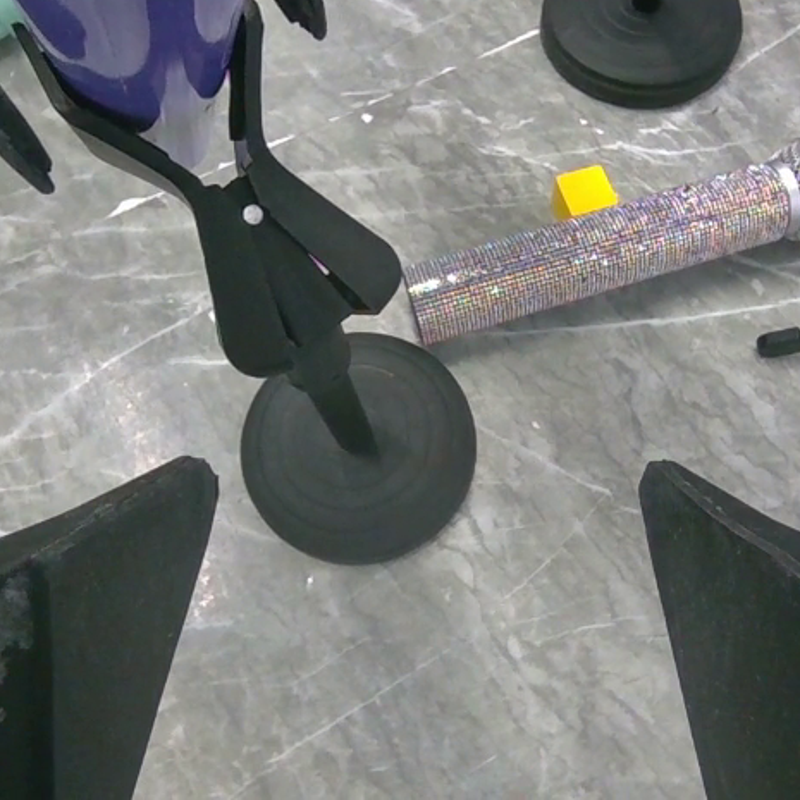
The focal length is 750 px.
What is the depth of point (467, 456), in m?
0.348
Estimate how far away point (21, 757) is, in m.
0.087
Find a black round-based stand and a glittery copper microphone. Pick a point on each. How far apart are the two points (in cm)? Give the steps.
Black round-based stand: at (642, 33), depth ~ 41.8 cm
Glittery copper microphone: at (793, 196), depth ~ 35.1 cm
Difference across the image ~ 12.2 cm
Depth difference = 41.8 - 35.1 = 6.7 cm
Straight-line distance = sqrt(difference across the image**2 + depth difference**2) = sqrt(12.2**2 + 6.7**2) = 13.9 cm
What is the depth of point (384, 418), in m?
0.356
